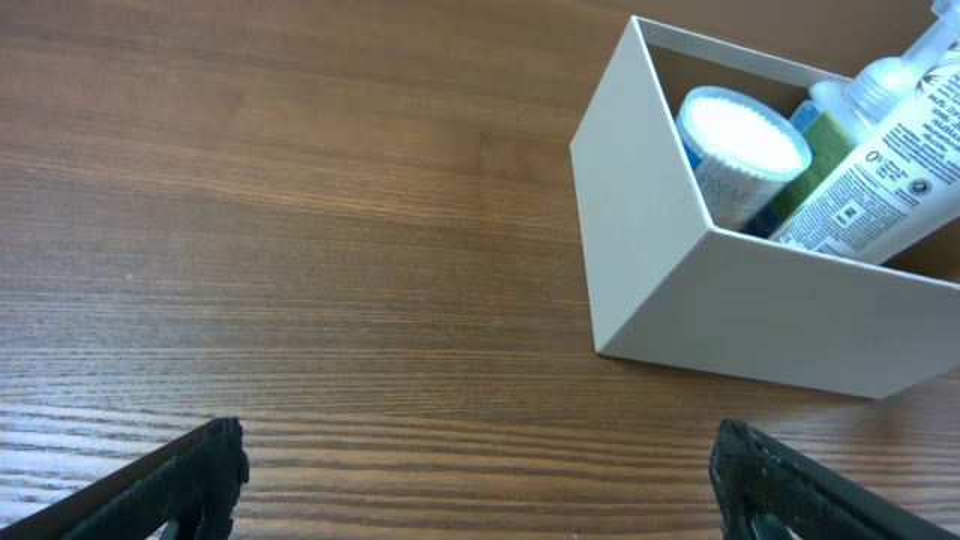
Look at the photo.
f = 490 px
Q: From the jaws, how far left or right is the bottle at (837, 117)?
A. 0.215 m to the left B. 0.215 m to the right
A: B
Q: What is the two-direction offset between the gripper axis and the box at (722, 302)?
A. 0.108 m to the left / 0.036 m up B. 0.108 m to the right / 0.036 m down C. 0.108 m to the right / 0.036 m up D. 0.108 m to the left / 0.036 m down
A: B
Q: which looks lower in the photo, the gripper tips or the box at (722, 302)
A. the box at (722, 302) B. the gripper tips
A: B
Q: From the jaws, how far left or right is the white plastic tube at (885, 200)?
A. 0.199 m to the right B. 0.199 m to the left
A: A
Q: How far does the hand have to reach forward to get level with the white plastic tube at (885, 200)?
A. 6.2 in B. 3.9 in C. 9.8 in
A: A
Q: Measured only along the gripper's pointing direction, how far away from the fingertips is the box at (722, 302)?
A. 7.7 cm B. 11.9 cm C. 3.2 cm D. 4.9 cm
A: B
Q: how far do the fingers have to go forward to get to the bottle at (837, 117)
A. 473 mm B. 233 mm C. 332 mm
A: B
